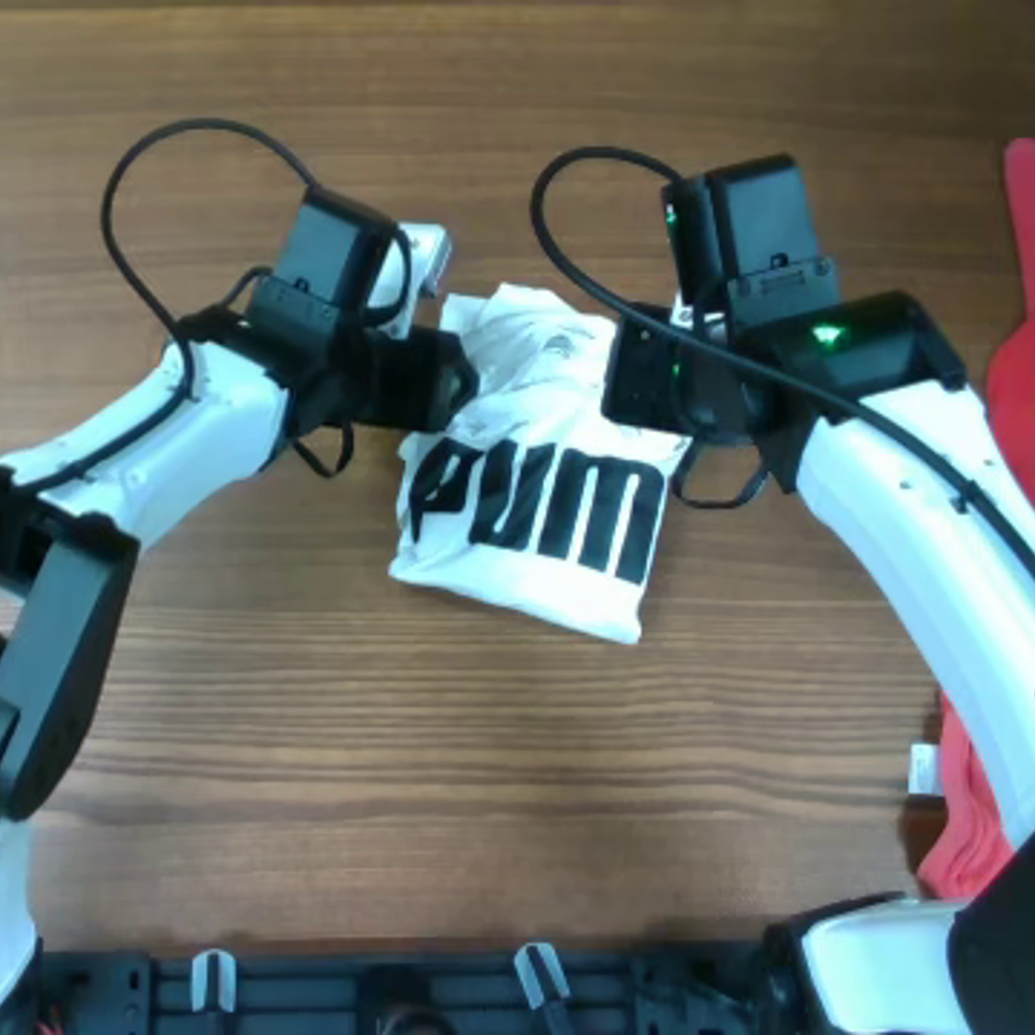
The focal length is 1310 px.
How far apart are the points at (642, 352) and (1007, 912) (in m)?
0.359
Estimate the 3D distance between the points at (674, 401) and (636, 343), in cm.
4.4
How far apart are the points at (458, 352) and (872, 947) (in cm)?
41.6
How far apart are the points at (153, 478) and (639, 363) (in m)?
0.302
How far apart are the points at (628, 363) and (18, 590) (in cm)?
36.0
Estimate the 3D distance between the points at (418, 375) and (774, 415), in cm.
29.7
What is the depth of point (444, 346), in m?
0.800
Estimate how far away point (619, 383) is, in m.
0.717
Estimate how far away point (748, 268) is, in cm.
59.0
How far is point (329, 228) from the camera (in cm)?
70.1
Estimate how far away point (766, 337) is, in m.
0.546
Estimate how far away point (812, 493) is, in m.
0.546
